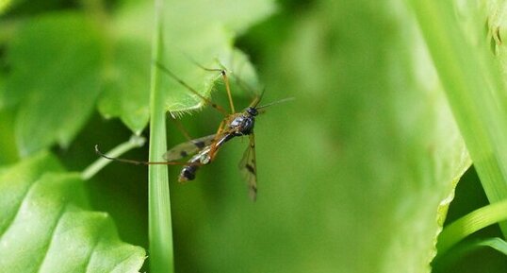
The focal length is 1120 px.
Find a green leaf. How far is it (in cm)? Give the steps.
Location: (53, 77)
Opposite edges: (40, 149), (68, 13)
Apparent size = sqrt((68 - 40)**2 + (149 - 13)**2) = 139 px
Physical size ~ 1.4 cm
Distance = focal length * physical size / apparent size = 1120 * 1.4 / 139 = 11.3 cm
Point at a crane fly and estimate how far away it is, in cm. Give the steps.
Location: (216, 140)
Opposite edges: (101, 155), (291, 98)
Apparent size = sqrt((291 - 101)**2 + (155 - 98)**2) = 198 px
Physical size ~ 1.9 cm
Distance = focal length * physical size / apparent size = 1120 * 1.9 / 198 = 10.7 cm
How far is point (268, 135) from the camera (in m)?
0.114
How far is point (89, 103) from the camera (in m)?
0.110
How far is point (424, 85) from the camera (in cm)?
10.1
